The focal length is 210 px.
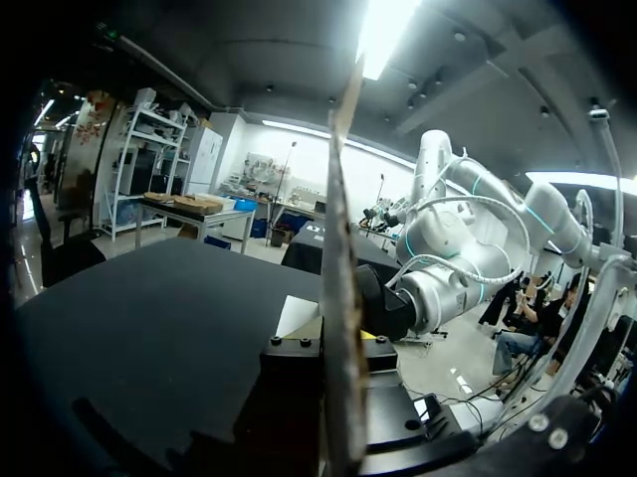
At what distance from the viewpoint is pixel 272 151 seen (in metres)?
4.38

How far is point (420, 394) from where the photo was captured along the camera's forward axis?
110.0cm

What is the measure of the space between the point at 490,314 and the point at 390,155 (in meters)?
3.72

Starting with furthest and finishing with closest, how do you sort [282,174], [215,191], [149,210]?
[282,174] → [215,191] → [149,210]

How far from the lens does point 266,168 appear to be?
4.42 meters

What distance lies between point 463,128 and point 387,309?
4275mm

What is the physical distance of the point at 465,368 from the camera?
1423 millimetres

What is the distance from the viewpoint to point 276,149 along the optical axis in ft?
14.36

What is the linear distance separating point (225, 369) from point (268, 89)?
4.86 meters

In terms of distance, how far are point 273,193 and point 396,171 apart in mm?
2956

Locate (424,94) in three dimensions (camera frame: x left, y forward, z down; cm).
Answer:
(-143.2, 225.5, -224.2)

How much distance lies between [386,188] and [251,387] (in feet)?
16.27

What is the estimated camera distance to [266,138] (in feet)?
14.09

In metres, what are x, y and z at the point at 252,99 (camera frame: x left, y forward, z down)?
(1.654, 3.553, -3.210)

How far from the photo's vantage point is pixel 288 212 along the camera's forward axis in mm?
4402

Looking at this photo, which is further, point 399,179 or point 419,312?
point 399,179

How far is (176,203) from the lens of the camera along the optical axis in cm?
117.4

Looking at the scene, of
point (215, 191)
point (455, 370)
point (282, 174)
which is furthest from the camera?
point (282, 174)

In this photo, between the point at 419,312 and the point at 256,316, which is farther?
the point at 256,316

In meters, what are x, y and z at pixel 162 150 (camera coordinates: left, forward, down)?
(2.632, 2.300, -1.525)

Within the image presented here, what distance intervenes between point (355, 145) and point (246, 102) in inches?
104.85

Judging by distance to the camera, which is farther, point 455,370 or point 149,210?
point 455,370

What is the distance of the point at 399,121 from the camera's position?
3400 millimetres
